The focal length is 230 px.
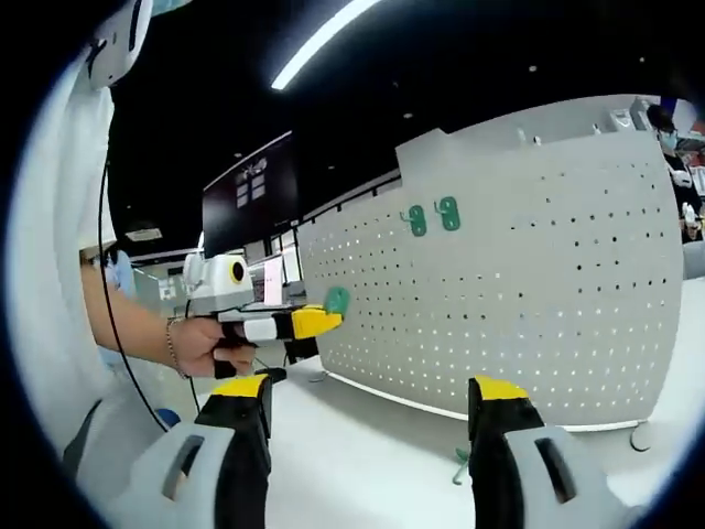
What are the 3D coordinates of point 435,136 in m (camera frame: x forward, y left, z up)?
(2.583, -0.913, 1.757)

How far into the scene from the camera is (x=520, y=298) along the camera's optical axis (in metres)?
0.230

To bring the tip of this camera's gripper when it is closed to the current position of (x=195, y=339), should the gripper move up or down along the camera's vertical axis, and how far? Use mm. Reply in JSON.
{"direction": "down", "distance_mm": 22}

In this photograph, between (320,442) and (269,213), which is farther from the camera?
(269,213)

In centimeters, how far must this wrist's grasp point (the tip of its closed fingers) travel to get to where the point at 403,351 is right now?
26.0

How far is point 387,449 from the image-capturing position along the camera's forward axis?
10.49 inches

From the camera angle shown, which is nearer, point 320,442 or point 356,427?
point 320,442

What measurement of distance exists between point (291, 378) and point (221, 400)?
1.825 feet

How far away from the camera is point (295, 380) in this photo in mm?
543

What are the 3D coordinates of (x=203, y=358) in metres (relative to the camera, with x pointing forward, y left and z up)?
(0.209, 0.189, -0.103)

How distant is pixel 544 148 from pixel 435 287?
9.33 inches

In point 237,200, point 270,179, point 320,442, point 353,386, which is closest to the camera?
point 320,442

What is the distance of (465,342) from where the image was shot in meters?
0.289

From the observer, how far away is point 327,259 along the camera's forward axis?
19.04 inches

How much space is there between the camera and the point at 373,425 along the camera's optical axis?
1.079ft

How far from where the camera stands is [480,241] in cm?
26.0

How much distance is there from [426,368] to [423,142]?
121.60 inches

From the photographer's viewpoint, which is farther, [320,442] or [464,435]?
[320,442]

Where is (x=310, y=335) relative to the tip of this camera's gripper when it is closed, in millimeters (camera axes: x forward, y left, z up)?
(89, 65, -8)

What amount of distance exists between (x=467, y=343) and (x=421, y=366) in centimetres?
9.6

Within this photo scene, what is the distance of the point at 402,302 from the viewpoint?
0.360 m

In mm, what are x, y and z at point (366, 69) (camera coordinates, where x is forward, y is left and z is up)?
(1726, -6, 2054)

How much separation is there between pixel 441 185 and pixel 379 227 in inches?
4.90

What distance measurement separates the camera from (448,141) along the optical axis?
97.83 inches

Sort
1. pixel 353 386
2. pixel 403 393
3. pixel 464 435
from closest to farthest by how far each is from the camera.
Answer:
1. pixel 464 435
2. pixel 403 393
3. pixel 353 386

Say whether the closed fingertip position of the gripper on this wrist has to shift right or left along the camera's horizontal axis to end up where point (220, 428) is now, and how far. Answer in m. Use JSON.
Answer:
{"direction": "left", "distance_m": 0.062}

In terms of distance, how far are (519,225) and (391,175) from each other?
365.8 cm
